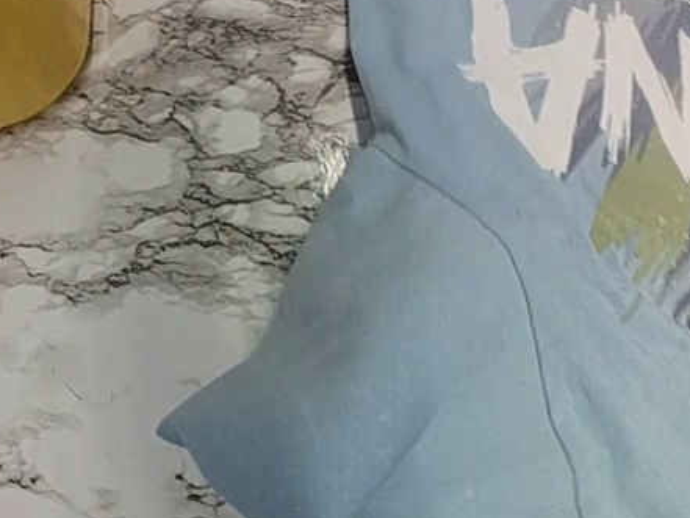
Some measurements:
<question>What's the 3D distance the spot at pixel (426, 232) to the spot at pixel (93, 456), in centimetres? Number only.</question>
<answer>16.2</answer>
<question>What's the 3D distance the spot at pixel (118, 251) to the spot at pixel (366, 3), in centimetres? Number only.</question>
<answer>16.3</answer>
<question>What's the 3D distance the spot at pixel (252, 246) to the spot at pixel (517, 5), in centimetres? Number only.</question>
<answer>18.2</answer>
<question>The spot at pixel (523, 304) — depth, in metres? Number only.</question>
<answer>0.206</answer>
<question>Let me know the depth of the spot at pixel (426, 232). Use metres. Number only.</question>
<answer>0.205</answer>
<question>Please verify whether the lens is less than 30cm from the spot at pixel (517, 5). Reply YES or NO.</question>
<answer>YES</answer>
